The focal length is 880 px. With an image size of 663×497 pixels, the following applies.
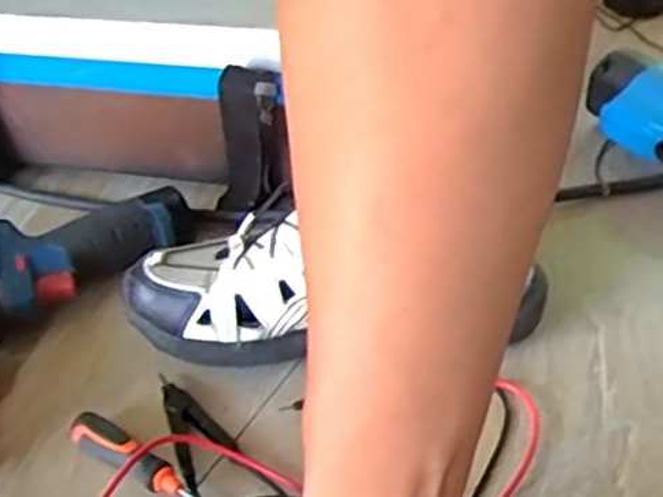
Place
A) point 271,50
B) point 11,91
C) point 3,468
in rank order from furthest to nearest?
point 11,91 → point 271,50 → point 3,468

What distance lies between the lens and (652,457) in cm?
51.5

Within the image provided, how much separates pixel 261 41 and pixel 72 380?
0.277m

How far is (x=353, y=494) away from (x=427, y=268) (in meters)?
0.085

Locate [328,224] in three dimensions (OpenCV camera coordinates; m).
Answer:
(-0.001, -0.008, 0.282)

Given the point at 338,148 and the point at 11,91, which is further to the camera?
the point at 11,91

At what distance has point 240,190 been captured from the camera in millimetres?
710

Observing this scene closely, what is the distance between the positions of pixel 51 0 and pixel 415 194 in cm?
53.8

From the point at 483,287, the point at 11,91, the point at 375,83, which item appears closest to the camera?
the point at 375,83

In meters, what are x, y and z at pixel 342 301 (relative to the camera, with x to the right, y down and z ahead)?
(0.004, 0.017, 0.289)

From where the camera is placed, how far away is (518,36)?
10.14 inches

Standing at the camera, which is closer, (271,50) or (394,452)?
(394,452)

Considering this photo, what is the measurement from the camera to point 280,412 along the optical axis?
0.557 m

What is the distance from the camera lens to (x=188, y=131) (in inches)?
27.95

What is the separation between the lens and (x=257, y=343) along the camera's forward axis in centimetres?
57.6

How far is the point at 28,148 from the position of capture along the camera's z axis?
31.16 inches

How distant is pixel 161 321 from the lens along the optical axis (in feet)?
1.889

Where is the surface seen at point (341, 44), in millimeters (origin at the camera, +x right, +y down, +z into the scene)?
(3, -61, 264)

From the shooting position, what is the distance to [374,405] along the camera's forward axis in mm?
297

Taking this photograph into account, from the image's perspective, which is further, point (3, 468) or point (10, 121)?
point (10, 121)

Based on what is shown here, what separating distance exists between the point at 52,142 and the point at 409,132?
58.4 centimetres

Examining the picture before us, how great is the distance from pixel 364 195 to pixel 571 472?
307 mm
